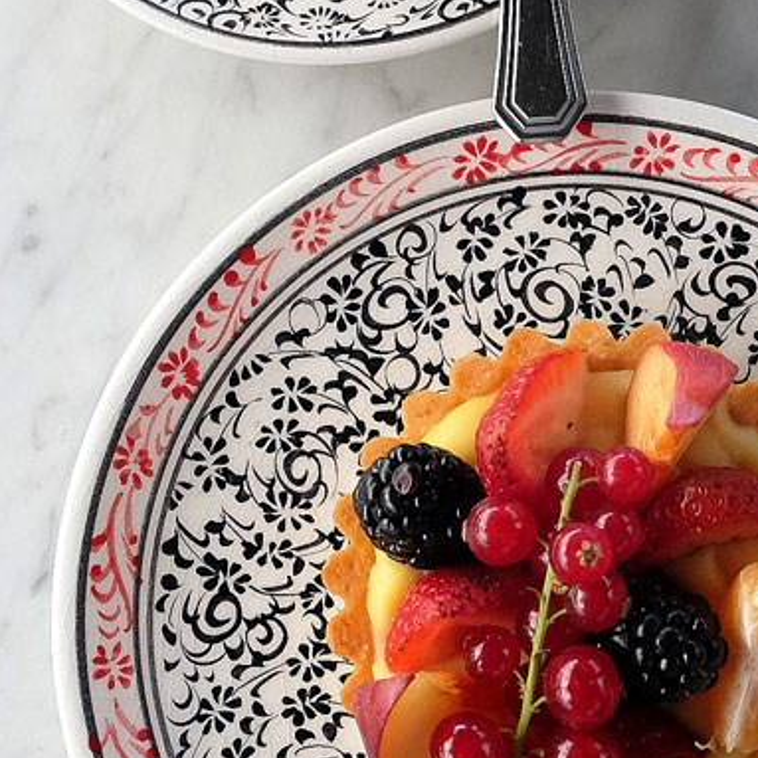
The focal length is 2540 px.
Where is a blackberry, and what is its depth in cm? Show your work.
Position in the image: (665, 642)
Opposite edges: (638, 576), (687, 695)
Span in pixels = sqrt((687 - 638)^2 + (695 - 576)^2) = 129 px
Physical span: about 2.3 cm
Depth = focal length * physical span / span in pixels = 2540 * 2.3 / 129 = 45.3 cm
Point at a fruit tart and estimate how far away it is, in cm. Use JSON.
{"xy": [594, 600], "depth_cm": 44.8}
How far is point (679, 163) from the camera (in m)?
0.498
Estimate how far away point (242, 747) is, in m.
0.499
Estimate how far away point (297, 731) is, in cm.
50.0
